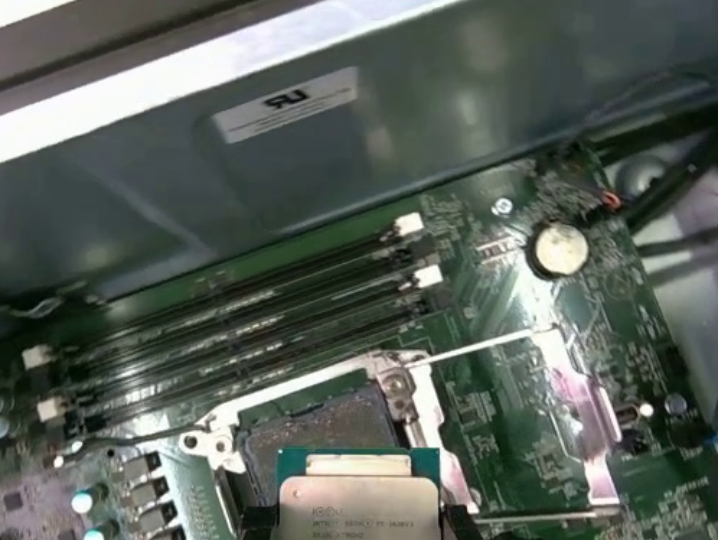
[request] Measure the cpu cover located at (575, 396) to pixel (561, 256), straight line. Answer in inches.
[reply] 2.5 in or so.
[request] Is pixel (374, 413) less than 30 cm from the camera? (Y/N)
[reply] Y
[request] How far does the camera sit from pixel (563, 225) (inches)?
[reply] The camera is 8.9 in from pixel (563, 225).
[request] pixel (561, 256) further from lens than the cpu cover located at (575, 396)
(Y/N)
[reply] Y
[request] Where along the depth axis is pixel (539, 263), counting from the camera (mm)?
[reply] Looks like 226 mm.
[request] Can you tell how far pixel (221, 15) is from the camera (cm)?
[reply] The camera is 8.1 cm from pixel (221, 15).
